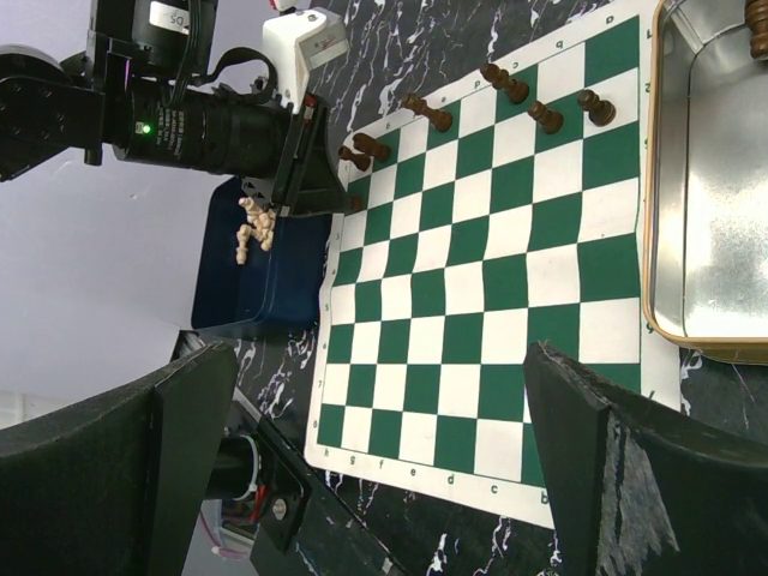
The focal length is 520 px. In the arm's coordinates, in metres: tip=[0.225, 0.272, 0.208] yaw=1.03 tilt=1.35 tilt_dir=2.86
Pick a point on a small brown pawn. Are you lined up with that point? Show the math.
Small brown pawn: pixel (599, 108)
Spot straight below the gripper: (657, 412)
Gap right in the picture ≈ 0.005 m (as if seen from straight overhead; perspective puts the point's pixel left of the landing spot)
Gap up in the picture ≈ 0.182 m
Picture right, in the arm's axes = (cos(yaw), sin(yaw)) = (cos(1.03), sin(1.03)) = (0.515, 0.857)
Picture up, in the arm's axes = (-sin(yaw), cos(yaw)) = (-0.857, 0.515)
Move = gap right * picture right + gap up * picture up = 0.005 * (0.515, 0.857) + 0.182 * (-0.857, 0.515) = (-0.153, 0.098) m
New position = tip + move = (0.225, 0.272) + (-0.153, 0.098) = (0.072, 0.370) m
Distance to move = sqrt((-0.153)^2 + 0.098^2) = 0.182 m
Lined up (within 0.02 m)? 0.182 >= 0.02, so no
